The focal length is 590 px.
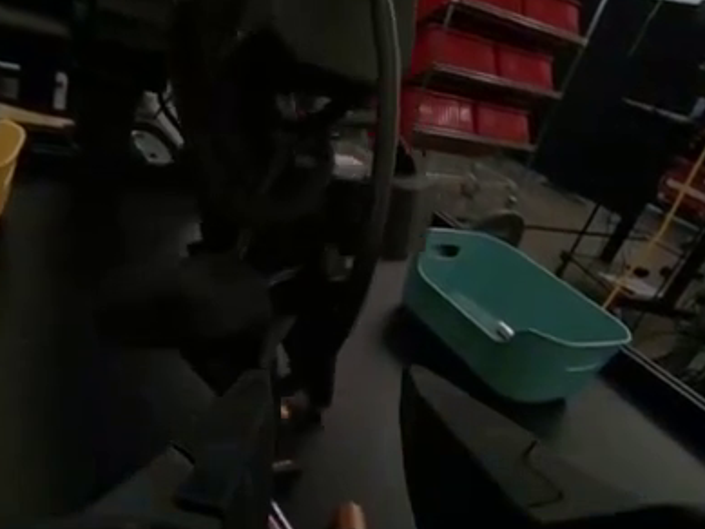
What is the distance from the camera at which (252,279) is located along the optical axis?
0.224m

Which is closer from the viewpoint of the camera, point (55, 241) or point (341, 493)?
point (341, 493)

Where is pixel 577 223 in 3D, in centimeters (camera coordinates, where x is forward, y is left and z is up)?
(422.5, -148.6, 26.7)

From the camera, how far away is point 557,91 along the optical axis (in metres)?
3.890

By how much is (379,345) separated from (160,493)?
0.364 m

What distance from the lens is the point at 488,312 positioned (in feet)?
1.712

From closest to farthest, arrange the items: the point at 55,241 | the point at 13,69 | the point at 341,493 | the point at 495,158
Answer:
the point at 341,493 → the point at 55,241 → the point at 13,69 → the point at 495,158

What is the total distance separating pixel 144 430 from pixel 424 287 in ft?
0.801

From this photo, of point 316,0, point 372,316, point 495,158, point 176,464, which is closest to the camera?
point 176,464

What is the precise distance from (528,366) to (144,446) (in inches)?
9.68

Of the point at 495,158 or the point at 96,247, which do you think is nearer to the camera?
the point at 96,247

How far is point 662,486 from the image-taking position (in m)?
0.390

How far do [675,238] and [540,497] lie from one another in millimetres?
3782

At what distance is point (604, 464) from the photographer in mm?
389

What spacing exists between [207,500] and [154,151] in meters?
0.528

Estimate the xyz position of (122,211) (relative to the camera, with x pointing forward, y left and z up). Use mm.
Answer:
(466, 188, 44)

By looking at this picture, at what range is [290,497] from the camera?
0.875ft

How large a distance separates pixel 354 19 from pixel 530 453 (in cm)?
15.6

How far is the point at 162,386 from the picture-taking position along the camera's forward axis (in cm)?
29.9

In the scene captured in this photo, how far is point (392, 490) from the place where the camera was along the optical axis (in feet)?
0.971

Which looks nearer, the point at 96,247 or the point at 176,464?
the point at 176,464

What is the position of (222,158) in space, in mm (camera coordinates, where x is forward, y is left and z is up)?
(246, 55, 45)

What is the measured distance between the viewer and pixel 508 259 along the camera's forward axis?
0.517 meters
